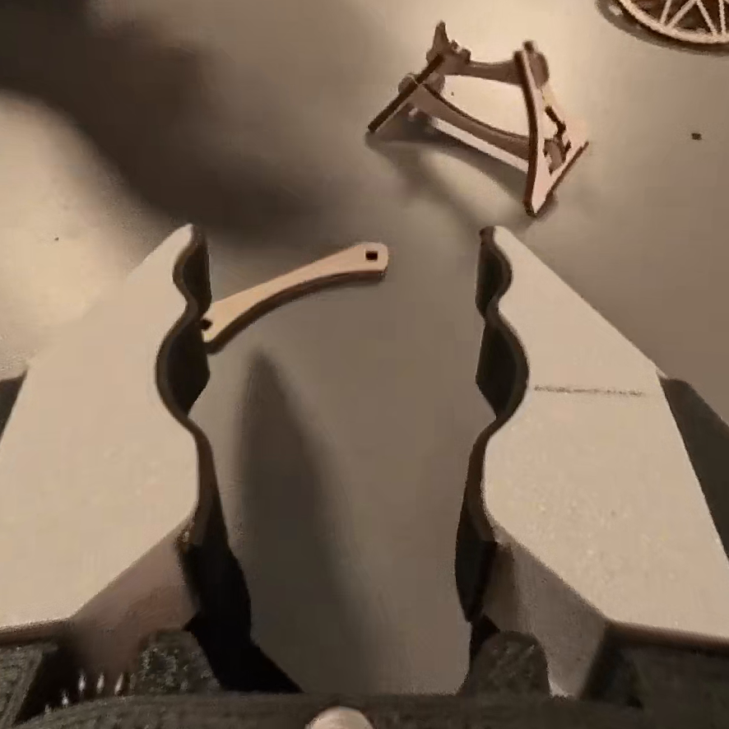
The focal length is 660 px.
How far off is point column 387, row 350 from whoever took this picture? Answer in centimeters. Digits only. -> 16.7
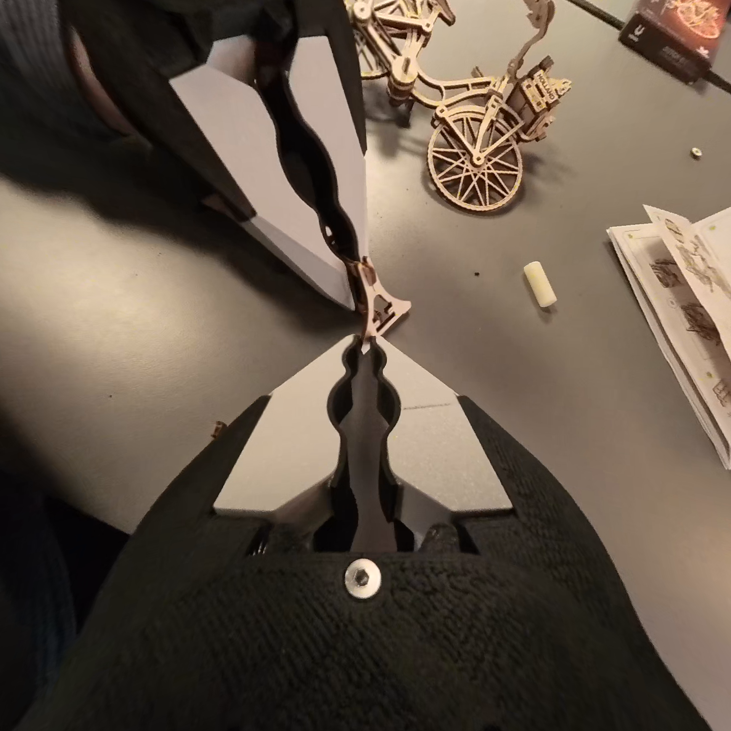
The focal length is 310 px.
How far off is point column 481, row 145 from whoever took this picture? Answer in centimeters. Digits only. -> 21.8
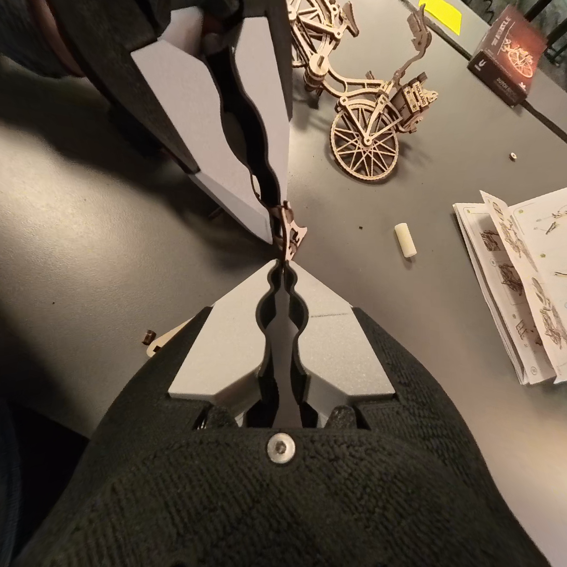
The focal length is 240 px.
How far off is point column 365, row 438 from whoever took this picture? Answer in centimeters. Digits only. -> 5.2
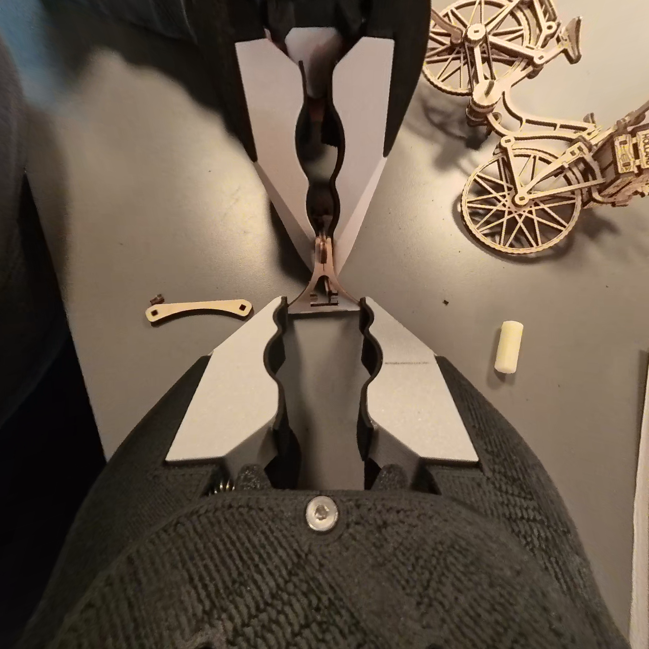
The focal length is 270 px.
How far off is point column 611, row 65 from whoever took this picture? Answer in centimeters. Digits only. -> 22.2
